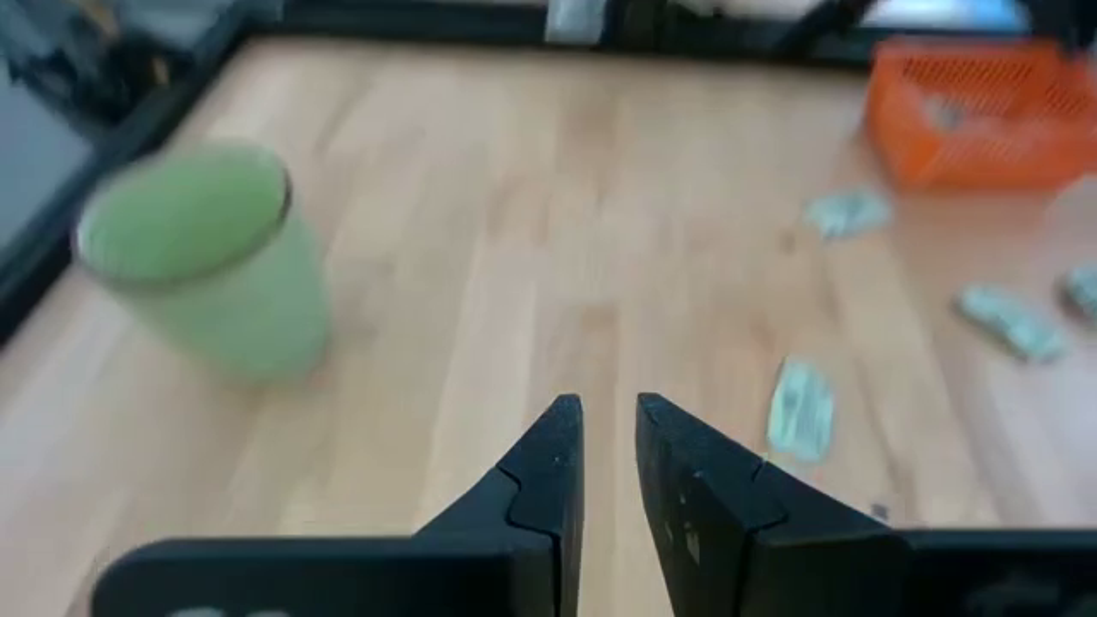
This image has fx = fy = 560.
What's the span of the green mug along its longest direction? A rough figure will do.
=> 0.11 meters
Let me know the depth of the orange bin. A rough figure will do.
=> 0.37 meters
